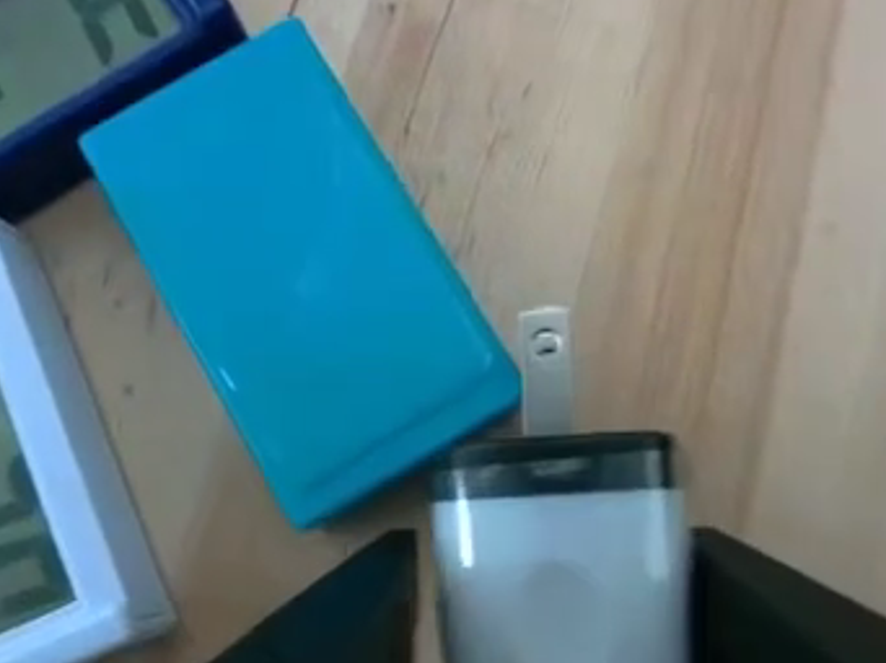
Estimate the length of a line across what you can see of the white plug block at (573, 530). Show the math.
Real span ≈ 2.8 cm
Endpoints: (433, 534), (687, 527)
Span in pixels = √((687 − 433)² + (534 − 527)²) = 254 px
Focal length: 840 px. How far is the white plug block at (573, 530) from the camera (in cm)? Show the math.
Depth = focal length × real span ÷ span in pixels = 840 × 2.8 ÷ 254 = 9.3 cm
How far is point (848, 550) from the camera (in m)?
0.119
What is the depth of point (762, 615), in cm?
8.2
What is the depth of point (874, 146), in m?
0.128
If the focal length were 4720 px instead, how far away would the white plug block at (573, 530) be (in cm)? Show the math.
Depth = focal length × real span ÷ span in pixels = 4720 × 2.8 ÷ 254 = 52.0 cm
